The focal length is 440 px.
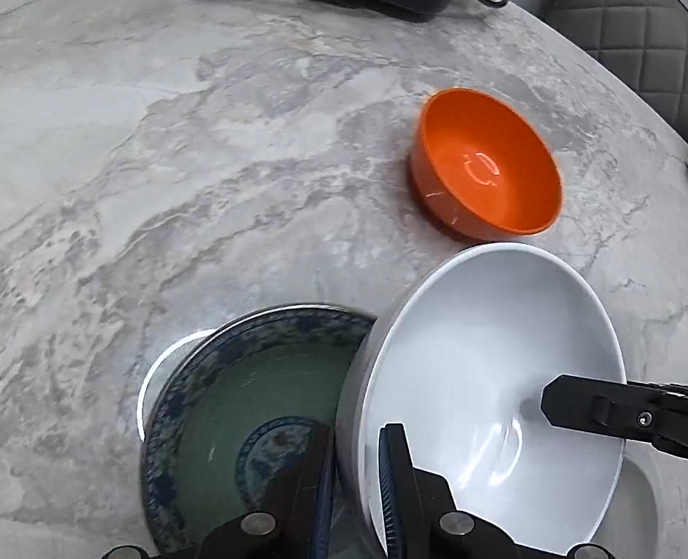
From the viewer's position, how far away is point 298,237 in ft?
0.82

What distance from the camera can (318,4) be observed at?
0.33 metres

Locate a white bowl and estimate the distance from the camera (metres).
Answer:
(482, 356), 0.149 metres

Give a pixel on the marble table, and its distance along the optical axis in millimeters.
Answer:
(50, 192), 214 millimeters

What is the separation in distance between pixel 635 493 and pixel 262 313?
0.29 meters

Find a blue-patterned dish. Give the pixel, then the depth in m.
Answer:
(242, 398), 0.192 m

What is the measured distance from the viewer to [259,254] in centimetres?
24.1

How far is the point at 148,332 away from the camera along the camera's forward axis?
0.21 meters

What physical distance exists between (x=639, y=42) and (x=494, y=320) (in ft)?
2.80

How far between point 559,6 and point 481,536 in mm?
933

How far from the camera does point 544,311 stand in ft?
0.46

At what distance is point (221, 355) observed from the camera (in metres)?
0.17

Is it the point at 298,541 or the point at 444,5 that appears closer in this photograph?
the point at 298,541

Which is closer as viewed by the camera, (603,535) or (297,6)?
(603,535)

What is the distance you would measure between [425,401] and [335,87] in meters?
0.24

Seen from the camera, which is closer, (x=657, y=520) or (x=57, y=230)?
(x=57, y=230)

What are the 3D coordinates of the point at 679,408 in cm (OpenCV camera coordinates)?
(10.4, 3.7, 10.2)

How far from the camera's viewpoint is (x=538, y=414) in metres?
0.15

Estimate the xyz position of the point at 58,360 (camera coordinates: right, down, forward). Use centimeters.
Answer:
(-14.6, 3.7, 18.8)

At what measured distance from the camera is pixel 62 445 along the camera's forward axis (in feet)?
0.57
